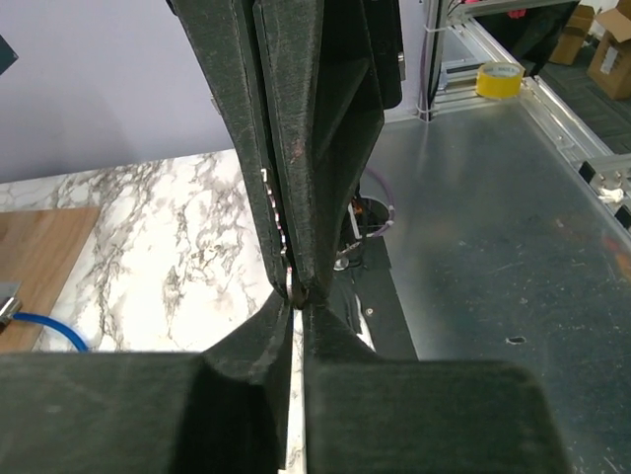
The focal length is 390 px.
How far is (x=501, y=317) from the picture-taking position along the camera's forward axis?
0.539 m

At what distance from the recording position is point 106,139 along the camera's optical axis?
0.824m

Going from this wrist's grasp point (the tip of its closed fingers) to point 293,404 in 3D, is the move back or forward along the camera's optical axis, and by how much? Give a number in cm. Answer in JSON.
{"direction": "forward", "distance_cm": 34.3}

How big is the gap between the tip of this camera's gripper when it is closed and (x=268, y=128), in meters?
0.068

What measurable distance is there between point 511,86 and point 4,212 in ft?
3.589

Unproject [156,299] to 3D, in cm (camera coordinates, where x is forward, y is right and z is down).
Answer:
(61.1, -25.7, 9.2)

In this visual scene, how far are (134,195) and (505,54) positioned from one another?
962 mm

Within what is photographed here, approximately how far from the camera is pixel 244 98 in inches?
3.95

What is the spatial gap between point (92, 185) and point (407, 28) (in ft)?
2.319

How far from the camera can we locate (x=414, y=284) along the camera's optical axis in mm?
585

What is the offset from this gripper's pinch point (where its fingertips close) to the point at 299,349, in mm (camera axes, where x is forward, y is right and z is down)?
(389, -20, 131)

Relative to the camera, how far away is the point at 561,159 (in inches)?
28.60

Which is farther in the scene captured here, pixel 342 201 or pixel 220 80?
pixel 342 201

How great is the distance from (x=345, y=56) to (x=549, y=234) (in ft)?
2.021

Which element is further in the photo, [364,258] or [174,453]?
[364,258]

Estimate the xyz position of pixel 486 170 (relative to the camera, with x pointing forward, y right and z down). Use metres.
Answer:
(0.726, 0.318, -0.134)

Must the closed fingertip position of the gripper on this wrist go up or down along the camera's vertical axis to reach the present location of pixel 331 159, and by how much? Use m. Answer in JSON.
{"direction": "up", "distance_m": 0.046}

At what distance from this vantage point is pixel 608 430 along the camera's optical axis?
440 mm

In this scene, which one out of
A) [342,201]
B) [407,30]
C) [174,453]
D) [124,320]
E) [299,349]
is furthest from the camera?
[407,30]

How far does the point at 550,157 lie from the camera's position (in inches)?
28.78

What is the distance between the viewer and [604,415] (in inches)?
17.72

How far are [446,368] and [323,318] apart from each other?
7.0 centimetres

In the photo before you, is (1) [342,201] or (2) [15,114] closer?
(1) [342,201]

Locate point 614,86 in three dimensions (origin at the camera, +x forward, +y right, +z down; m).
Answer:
(2.144, 1.664, -0.870)

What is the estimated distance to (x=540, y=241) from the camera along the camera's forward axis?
2.014ft

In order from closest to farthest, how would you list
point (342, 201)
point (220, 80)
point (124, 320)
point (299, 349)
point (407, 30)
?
1. point (220, 80)
2. point (342, 201)
3. point (299, 349)
4. point (124, 320)
5. point (407, 30)

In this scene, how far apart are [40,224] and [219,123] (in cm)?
39.9
